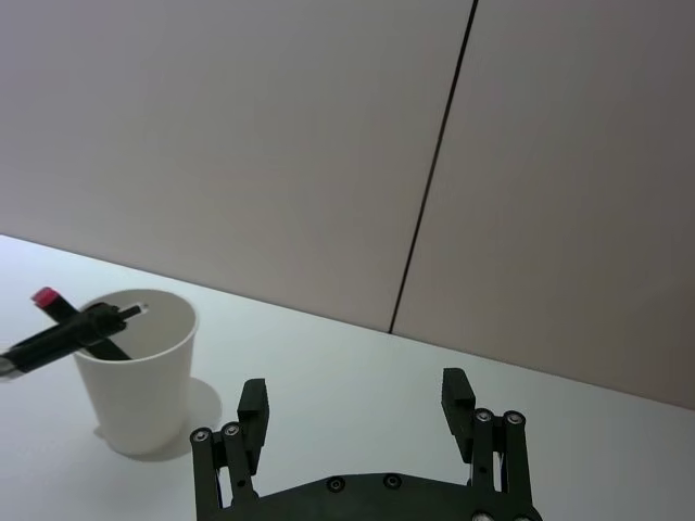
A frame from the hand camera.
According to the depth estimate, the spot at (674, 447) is 44.7 centimeters from the camera.
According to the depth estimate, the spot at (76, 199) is 50.9 centimeters from the camera.
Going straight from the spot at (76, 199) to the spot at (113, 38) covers 19.7 centimeters.
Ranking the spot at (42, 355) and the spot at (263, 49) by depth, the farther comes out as the spot at (263, 49).
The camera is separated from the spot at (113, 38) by 41.2 centimeters.
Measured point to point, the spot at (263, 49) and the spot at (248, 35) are 1.8 centimeters apart.
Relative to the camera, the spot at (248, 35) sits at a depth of 38.9 centimeters.
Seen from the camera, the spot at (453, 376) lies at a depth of 16.7 centimeters.
